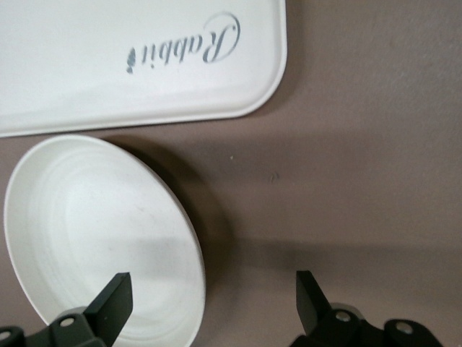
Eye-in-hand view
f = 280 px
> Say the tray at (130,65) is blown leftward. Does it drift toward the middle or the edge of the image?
The edge
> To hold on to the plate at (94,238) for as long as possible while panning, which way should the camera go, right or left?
Left
